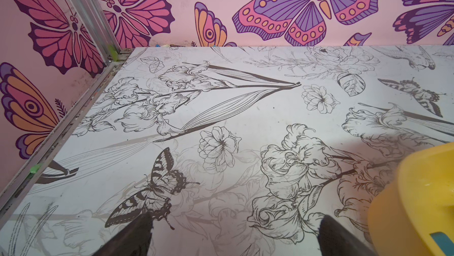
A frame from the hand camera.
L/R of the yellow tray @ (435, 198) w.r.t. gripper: Right.
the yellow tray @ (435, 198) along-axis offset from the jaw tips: 6.3 cm.
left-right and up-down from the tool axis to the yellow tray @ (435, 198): Right 20.2 cm, down 5.1 cm.
